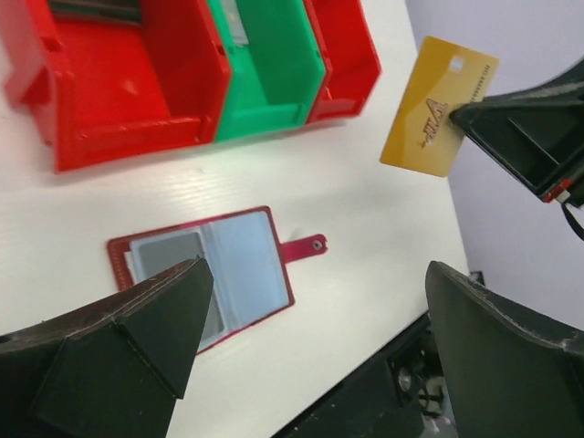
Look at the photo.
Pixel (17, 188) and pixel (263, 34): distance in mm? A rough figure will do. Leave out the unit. 267
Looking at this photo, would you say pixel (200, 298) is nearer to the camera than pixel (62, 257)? Yes.
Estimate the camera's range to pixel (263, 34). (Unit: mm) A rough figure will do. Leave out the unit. 410
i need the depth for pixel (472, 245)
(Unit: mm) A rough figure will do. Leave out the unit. 795
